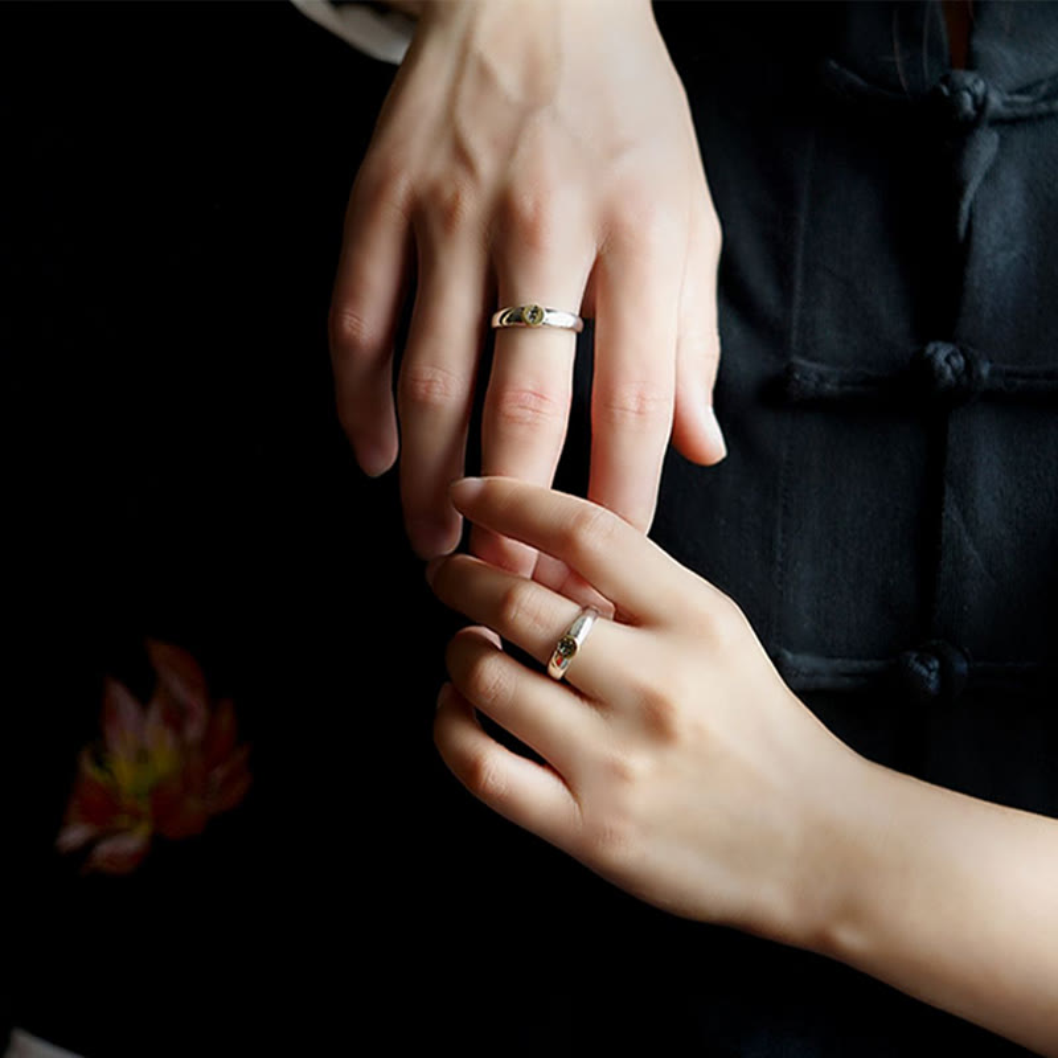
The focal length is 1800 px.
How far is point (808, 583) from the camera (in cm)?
43.3
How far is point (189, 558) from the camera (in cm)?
51.3
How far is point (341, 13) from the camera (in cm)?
46.9
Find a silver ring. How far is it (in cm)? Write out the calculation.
Location: (537, 318)
Endpoints: (492, 315), (583, 322)
Apparent size = √((583 - 492)² + (322 - 315)²) = 91 px
Actual size ≈ 2.0 cm
Distance = focal length · actual size / apparent size = 1800 · 2.0 / 91 = 39.6 cm
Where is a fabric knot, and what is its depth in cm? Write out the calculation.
Location: (934, 671)
Endpoints: (897, 673), (968, 669)
Apparent size = √((968 - 897)² + (673 - 669)²) = 71 px
Actual size ≈ 1.6 cm
Distance = focal length · actual size / apparent size = 1800 · 1.6 / 71 = 40.6 cm
